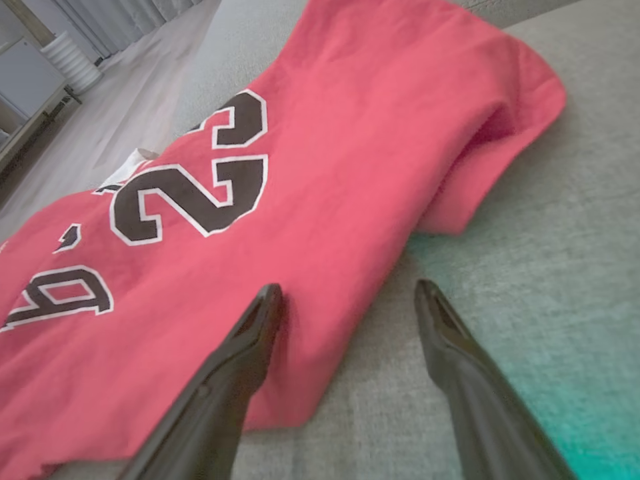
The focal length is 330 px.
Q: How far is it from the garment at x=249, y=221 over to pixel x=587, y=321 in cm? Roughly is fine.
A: 12 cm
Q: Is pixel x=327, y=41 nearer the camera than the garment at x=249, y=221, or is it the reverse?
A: the garment at x=249, y=221
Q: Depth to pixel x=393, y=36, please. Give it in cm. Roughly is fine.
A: 17 cm
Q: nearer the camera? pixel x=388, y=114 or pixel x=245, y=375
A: pixel x=245, y=375
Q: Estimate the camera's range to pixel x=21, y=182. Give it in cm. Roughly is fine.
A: 201 cm
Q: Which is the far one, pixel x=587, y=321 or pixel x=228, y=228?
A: pixel x=228, y=228
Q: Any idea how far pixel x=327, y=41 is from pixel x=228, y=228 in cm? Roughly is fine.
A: 12 cm
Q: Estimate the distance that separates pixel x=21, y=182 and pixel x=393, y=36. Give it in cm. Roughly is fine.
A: 257 cm
